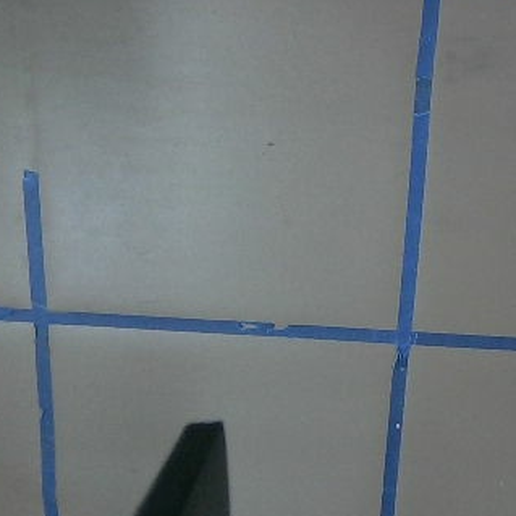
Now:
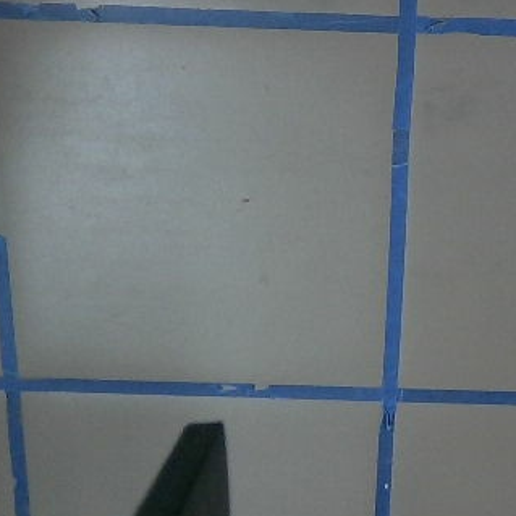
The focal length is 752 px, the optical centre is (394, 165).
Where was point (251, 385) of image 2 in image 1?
[271, 324]
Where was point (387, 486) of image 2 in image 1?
[398, 426]
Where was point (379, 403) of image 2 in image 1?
[393, 345]
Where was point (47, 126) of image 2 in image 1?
[80, 66]
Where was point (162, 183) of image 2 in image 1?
[190, 125]
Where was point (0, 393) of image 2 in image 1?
[29, 325]
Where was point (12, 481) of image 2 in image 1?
[37, 410]
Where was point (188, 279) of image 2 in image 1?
[212, 219]
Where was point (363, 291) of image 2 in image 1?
[381, 236]
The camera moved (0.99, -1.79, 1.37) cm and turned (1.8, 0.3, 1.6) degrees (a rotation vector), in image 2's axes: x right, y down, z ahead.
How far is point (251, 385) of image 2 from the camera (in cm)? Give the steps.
Match in image 1: (271, 324)
Lens distortion: small
Corrected for the turn = (271, 324) rotated by (-1.8, -0.3, -1.6) degrees = (271, 352)
Shift in y = 352 - 385 = -33 px
Pixels from centre = 352 - 165 = 187 px
Depth = (focal length * move down - pixels from centre * move ahead) / shift = (752 * (-1.79) - 187 * 1.37) / (-33) = (-1346.08 - 256.19) / (-33) = -1602.27 / (-33) = 48.6 cm
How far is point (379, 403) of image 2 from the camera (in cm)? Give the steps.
Match in image 1: (393, 345)
Lens distortion: small
Corrected for the turn = (393, 345) rotated by (-1.8, -0.3, -1.6) degrees = (394, 370)
Shift in y = 370 - 403 = -33 px
Pixels from centre = 370 - 165 = 205 px
Depth = (focal length * move down - pixels from centre * move ahead) / shift = (752 * (-1.79) - 205 * 1.37) / (-33) = (-1346.08 - 280.85) / (-33) = -1626.93 / (-33) = 49.3 cm
